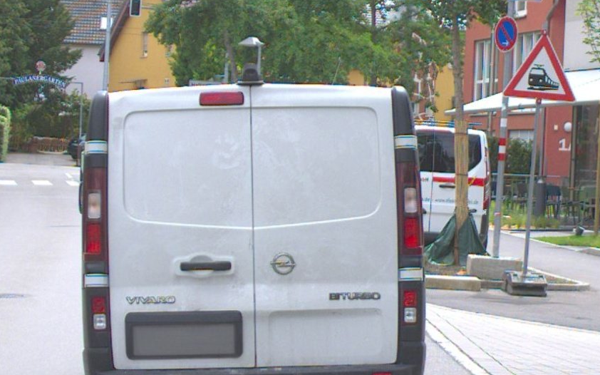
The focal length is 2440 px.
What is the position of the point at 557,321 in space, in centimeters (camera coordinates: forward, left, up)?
(2459, -260, -135)

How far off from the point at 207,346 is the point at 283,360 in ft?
1.29

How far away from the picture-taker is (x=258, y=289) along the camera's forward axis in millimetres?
12522

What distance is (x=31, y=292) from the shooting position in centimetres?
2662

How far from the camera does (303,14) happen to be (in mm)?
68426

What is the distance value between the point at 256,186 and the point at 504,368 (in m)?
6.32

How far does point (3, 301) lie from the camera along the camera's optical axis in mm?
25626

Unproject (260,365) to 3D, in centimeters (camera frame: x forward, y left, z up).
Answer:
(1251, 20, -91)

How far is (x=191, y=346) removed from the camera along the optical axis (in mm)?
12503

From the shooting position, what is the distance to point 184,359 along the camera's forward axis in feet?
41.3

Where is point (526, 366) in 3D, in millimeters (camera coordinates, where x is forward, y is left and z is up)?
(18826, -1752, -1374)

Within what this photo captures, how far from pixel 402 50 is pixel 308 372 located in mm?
64430

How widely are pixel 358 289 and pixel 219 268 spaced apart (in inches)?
28.4

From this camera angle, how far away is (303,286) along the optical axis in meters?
12.5

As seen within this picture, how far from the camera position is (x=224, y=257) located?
12513 millimetres

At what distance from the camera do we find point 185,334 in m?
12.5
